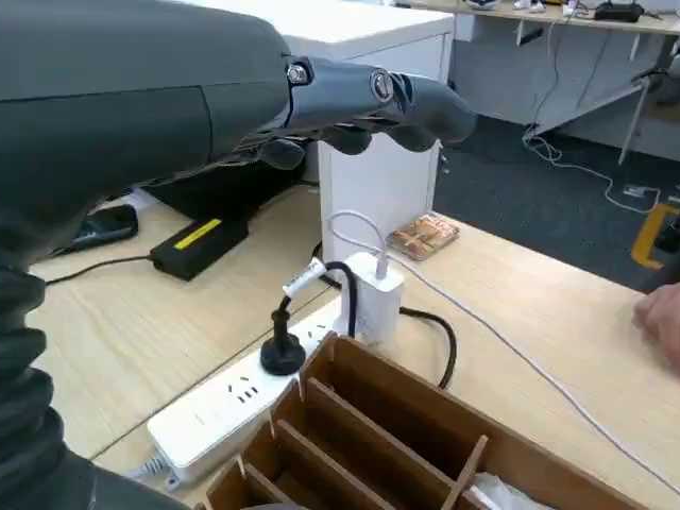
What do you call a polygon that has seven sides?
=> A heptagon.
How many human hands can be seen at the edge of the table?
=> There is one human hand visible.
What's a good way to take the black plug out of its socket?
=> Grip the body of the plug firmly and pull it straight out, rather than tugging on the cord.
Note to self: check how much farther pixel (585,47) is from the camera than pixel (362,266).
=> ~146.1 cm.
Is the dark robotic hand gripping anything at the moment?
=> No, the robotic hand doesn't appear to be holding anything.
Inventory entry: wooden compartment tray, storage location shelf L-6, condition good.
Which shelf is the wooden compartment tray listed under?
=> It is listed under shelf L-6.
